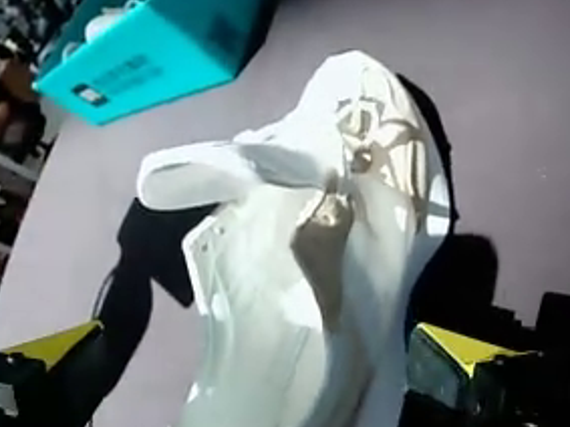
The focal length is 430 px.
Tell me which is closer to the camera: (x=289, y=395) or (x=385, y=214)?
(x=289, y=395)

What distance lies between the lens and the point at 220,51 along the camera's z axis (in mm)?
451

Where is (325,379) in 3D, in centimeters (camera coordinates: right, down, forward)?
(1.8, 7.3, 17.7)

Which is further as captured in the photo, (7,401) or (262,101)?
(262,101)

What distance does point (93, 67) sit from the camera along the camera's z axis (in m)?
0.502

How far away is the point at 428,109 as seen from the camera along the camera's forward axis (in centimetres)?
29.9

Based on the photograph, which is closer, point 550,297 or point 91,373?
point 91,373

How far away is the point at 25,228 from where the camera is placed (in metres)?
0.758

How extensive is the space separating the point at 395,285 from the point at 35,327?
58.0 centimetres

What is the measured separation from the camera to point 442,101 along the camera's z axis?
0.962 ft

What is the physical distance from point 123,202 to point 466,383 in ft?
1.672

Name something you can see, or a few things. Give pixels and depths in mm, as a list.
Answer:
- single white shoe (303, 248): 177 mm

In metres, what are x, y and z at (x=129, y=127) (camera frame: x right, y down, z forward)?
(-0.234, -0.127, 0.602)

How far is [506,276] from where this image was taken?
0.222 m

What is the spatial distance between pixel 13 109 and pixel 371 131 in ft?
9.792

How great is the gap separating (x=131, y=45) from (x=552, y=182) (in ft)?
1.450

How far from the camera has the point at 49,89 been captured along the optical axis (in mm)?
590

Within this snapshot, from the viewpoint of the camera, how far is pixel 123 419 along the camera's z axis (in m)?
0.366
